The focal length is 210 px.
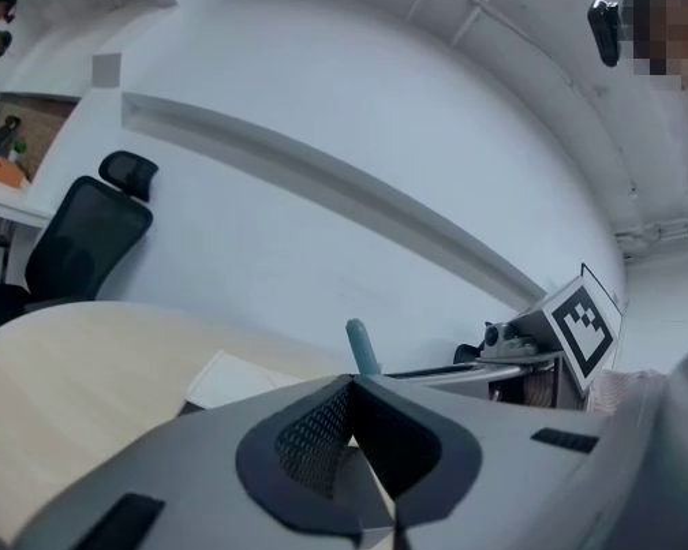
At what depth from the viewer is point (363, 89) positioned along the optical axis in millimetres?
778

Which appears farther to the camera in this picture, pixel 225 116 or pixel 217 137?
pixel 217 137

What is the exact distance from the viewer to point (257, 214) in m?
0.83

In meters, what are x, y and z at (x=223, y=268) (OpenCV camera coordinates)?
(-0.515, -0.027, 0.811)

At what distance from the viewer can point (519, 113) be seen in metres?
1.03

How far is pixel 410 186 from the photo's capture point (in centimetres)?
78.8

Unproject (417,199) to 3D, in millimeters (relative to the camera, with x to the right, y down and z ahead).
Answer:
(299, -309, 785)

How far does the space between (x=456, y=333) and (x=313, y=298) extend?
2.485 ft

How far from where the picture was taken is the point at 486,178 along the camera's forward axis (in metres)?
0.89

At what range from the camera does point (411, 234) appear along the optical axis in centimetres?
93.4

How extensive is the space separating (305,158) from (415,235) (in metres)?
0.62

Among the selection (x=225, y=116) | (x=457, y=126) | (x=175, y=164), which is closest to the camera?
(x=225, y=116)

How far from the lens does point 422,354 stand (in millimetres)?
946

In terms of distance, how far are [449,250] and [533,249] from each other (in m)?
0.58

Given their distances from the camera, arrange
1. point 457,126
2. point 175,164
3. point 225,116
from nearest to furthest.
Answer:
1. point 225,116
2. point 175,164
3. point 457,126

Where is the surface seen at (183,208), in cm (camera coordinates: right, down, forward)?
(-73.3, -29.9, 78.1)

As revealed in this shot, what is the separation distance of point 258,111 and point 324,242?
0.64 m

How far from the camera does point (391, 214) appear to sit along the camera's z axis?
91.9cm

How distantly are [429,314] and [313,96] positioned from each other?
3.786 ft

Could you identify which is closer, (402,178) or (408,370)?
(402,178)

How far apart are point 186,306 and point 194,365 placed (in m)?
0.55

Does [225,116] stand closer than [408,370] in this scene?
Yes

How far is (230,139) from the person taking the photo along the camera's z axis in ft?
2.63
